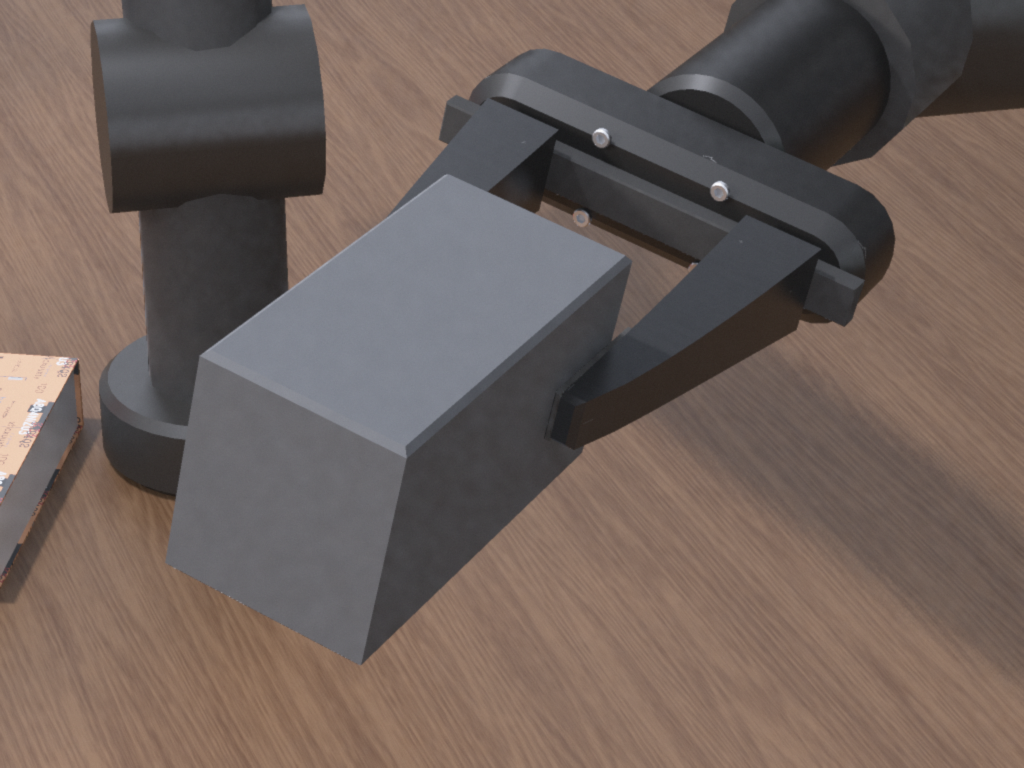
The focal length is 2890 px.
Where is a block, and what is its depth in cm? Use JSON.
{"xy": [389, 414], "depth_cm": 58.3}
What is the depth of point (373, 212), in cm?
143.1
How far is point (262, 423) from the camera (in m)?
0.59
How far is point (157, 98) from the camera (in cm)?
111.7
